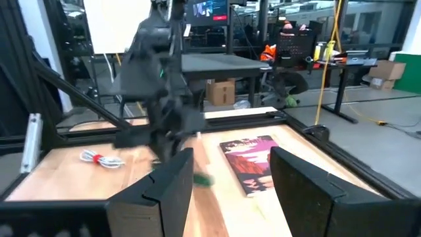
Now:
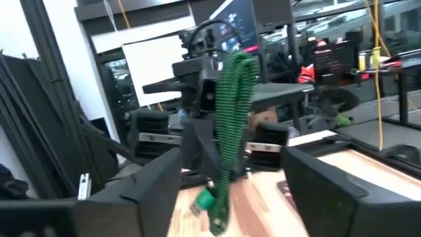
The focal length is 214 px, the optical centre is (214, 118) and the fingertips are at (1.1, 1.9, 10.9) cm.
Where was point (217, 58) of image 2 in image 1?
[185, 20]
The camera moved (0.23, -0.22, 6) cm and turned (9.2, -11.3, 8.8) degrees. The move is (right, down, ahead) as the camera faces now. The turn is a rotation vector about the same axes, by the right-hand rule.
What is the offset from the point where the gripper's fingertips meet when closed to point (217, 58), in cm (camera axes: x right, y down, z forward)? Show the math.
In image 1: (185, 20)
Lens distortion: small, but the point shifts too little to triangulate reliably
Depth: about 29.1 cm
Right of the camera = (x - centre x) * depth / focal length = (217 - 214) * 29.1 / 214 = 0.4 cm
Down from the camera = (y - centre y) * depth / focal length = (58 - 118) * 29.1 / 214 = -8.2 cm
Offset = (right, down, depth) - fingertips = (0.4, -8.2, 29.1) - (1.1, 1.9, 10.9) = (-0.7, -10.1, 18.2) cm
Between the fingers? no
